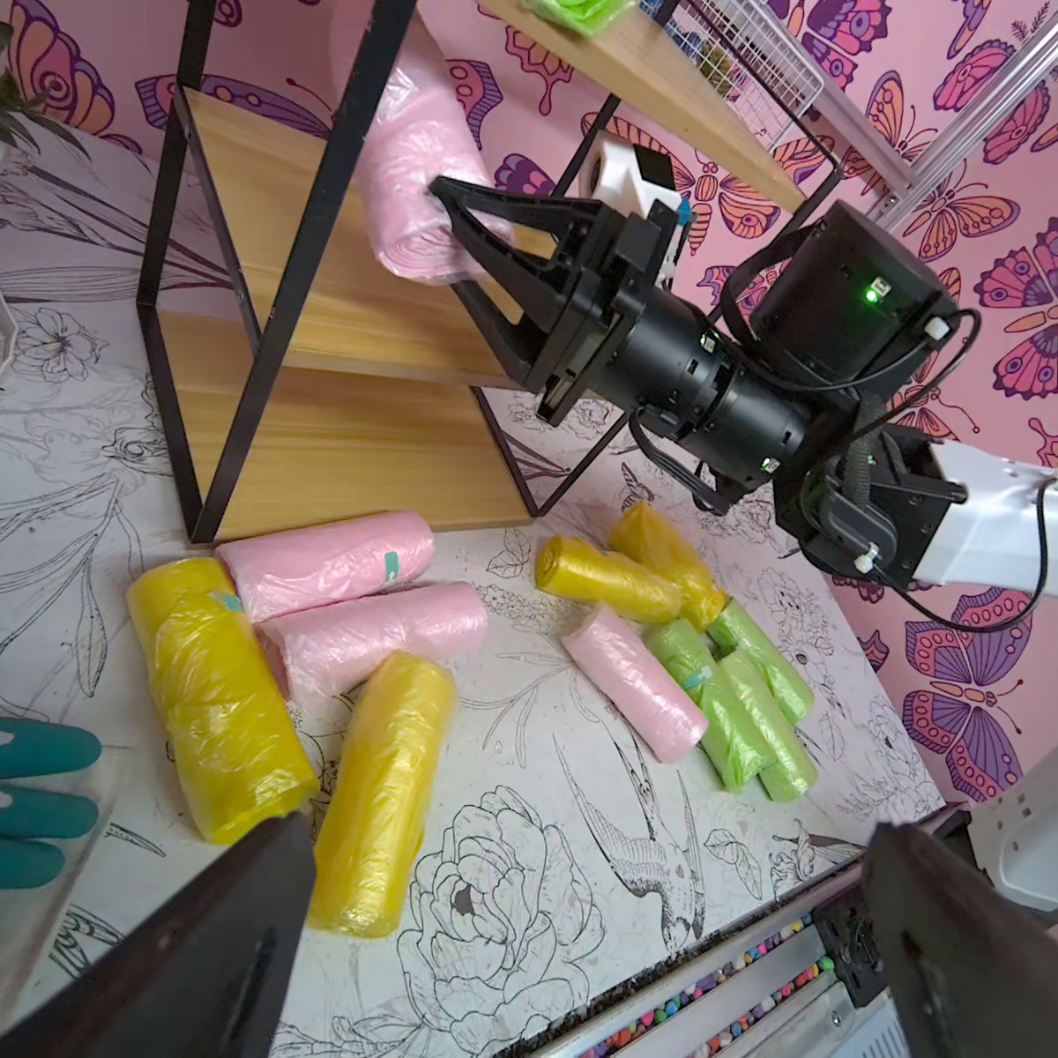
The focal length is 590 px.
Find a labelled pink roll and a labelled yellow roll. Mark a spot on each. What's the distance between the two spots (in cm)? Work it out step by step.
Labelled pink roll: pixel (612, 655), depth ≈ 49.8 cm
Labelled yellow roll: pixel (582, 575), depth ≈ 53.2 cm
Offset in the image plane ≈ 6.5 cm
Depth offset = 53.2 - 49.8 = 3.4 cm
Distance = sqrt(offset in the image plane^2 + depth offset^2) = sqrt(6.5^2 + 3.4^2) = 7.3 cm
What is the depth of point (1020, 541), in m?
0.287
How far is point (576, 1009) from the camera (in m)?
0.374
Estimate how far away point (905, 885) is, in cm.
9.1
